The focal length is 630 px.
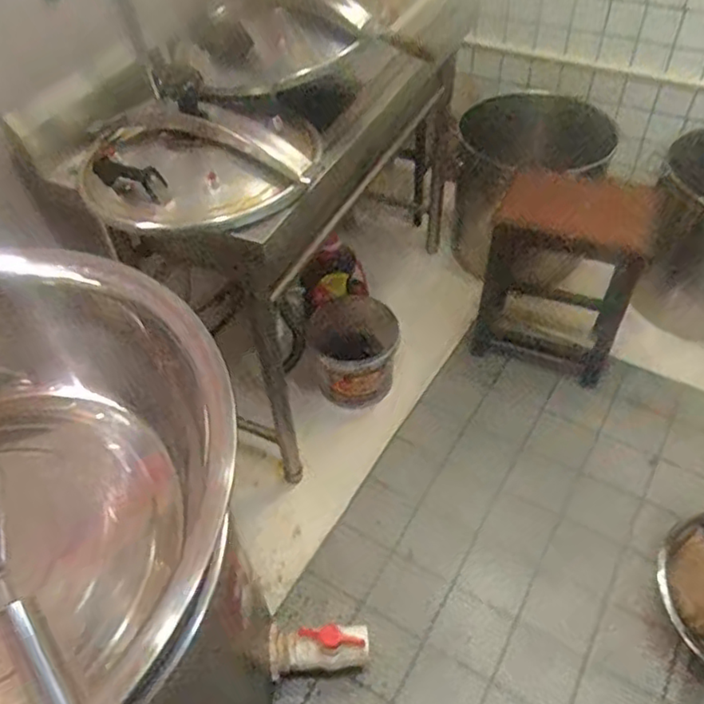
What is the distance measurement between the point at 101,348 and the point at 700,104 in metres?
1.950

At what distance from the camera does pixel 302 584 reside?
147.2 centimetres

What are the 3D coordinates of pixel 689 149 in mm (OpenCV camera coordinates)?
(968, -581, 1819)

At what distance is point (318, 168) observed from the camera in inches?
41.41

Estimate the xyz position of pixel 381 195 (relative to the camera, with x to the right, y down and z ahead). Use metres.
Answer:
(0.103, -0.552, 2.242)

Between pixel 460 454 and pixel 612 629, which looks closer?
pixel 612 629

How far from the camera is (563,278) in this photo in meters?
1.857

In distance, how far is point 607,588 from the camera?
140.7 cm

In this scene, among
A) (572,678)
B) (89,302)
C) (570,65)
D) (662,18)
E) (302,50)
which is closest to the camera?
(89,302)

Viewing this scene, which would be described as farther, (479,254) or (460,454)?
(479,254)

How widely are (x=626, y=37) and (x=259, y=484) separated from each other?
1.740m

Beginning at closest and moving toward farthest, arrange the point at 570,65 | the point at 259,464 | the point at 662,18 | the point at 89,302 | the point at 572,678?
the point at 89,302, the point at 572,678, the point at 259,464, the point at 662,18, the point at 570,65

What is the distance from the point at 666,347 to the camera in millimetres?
2043

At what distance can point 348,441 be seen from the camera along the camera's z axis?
5.637 ft

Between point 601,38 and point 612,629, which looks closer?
point 612,629

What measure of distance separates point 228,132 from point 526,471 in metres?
1.108

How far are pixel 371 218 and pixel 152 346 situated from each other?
143.6 cm

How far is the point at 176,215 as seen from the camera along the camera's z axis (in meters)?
1.049

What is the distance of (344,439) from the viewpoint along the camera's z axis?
172.2cm

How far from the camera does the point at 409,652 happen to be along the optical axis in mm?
1361

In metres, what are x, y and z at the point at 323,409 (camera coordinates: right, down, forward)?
(-0.078, 0.160, 1.754)

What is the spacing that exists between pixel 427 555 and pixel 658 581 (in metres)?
0.503

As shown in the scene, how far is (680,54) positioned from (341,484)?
1626 mm
